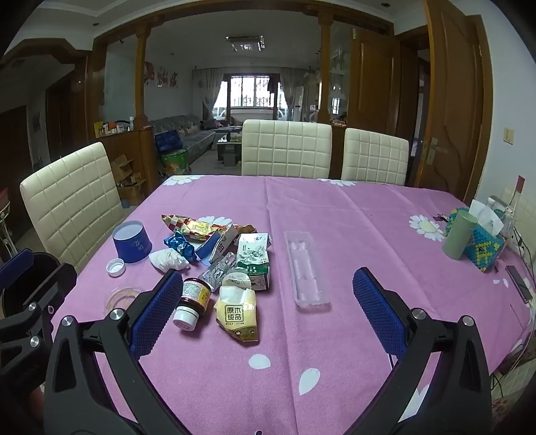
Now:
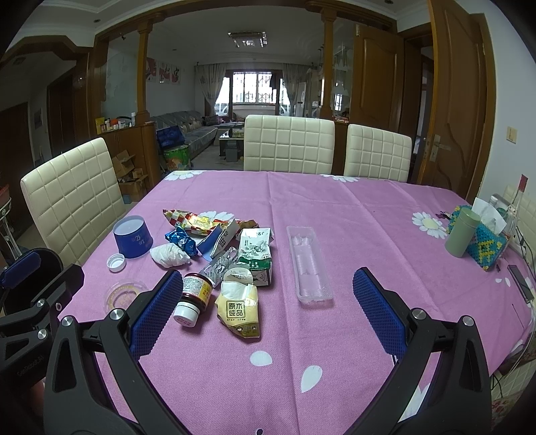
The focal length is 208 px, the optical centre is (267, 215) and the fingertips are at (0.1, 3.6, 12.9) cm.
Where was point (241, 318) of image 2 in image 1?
[240, 322]
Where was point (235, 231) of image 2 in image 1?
[233, 236]
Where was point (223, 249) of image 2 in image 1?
[222, 254]
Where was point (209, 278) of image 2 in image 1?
[207, 283]
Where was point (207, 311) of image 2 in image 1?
[206, 315]
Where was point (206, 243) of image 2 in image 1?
[204, 248]
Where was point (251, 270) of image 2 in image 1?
[249, 275]
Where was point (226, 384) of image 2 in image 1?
[225, 387]
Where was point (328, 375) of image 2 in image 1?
[325, 378]
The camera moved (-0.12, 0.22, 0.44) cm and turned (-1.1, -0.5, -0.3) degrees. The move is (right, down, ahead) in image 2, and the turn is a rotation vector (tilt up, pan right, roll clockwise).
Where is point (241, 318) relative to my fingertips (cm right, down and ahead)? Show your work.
Same point in image 1: (240, 322)
Lens distortion: too large to triangulate
Estimated depth ≈ 22.4 cm
Right of the camera ≈ -3.0 cm
Down from the camera ≈ 12.3 cm
From the fingertips = (right, down, depth) - fingertips = (-3.0, 12.3, 22.4) - (0.1, 3.6, 12.9) = (-3.1, 8.7, 9.5) cm
Between the fingers? no
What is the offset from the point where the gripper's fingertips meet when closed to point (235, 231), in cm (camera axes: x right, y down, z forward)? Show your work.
Same point in image 1: (233, 236)
Lens distortion: small
Corrected for the turn = (233, 236) rotated by (1.1, 0.5, 0.3) degrees = (235, 232)
Disparity in y = 232 - 231 = 1 px, too small to triangulate
Estimated depth ≈ 36.9 cm
Right of the camera = (x - centre x) × depth / focal length = (235 - 267) × 36.9 / 208 = -5.7 cm
Down from the camera = (y - centre y) × depth / focal length = (231 - 215) × 36.9 / 208 = 2.8 cm
From the fingertips = (right, down, depth) - fingertips = (-5.7, 2.8, 36.9) - (0.1, 3.6, 12.9) = (-5.8, -0.8, 24.0) cm
Between the fingers? no
